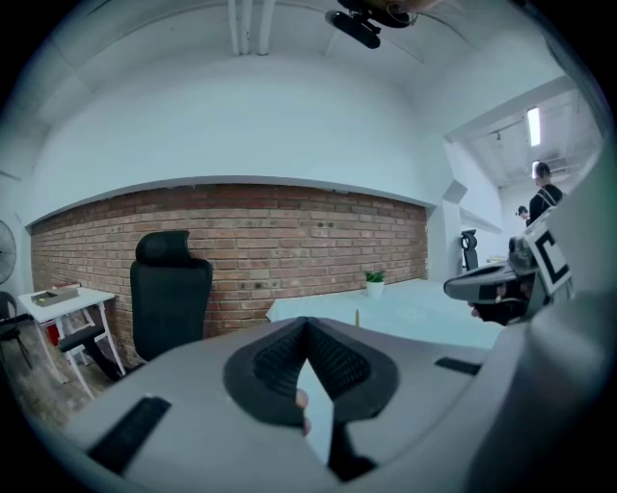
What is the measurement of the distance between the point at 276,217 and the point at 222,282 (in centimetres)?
48.4

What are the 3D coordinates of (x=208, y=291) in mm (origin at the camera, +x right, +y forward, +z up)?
(-437, 551, -200)

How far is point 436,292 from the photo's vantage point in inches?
28.54

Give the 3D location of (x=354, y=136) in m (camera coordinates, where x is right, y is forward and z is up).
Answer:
(0.308, 0.821, 0.740)

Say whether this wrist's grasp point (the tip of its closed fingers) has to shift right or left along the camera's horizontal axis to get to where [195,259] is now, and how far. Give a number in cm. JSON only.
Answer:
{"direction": "left", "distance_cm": 54.2}

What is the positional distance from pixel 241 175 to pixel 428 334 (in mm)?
1026

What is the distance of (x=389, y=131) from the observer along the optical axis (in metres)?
0.921

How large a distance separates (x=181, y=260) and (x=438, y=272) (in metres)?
1.866

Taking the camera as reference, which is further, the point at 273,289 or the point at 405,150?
the point at 405,150

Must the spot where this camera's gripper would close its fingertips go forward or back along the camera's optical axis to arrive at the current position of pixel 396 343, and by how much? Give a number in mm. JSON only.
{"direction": "back", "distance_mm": 53}

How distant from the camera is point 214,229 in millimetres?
729

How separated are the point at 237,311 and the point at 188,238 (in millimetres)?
503

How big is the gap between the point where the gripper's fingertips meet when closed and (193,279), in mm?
697

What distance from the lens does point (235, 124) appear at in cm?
62.9

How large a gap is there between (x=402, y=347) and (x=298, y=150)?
0.887m

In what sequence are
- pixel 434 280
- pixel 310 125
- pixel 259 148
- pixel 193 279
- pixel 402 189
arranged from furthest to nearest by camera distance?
pixel 434 280
pixel 402 189
pixel 310 125
pixel 259 148
pixel 193 279

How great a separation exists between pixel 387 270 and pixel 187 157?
1.474 meters

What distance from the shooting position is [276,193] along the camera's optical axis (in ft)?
2.716

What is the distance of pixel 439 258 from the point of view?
1.081 metres

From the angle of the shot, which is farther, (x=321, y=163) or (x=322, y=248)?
(x=322, y=248)

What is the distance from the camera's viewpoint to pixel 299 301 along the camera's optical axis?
0.773 metres

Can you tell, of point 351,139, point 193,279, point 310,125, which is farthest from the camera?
point 351,139

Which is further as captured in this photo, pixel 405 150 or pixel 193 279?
pixel 405 150

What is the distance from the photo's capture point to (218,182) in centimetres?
68.7

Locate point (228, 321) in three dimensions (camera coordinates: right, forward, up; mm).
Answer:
(-459, 725, -437)

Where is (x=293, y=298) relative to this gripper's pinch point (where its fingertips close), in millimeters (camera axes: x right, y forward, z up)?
(-96, 722, -258)

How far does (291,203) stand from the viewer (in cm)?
85.2
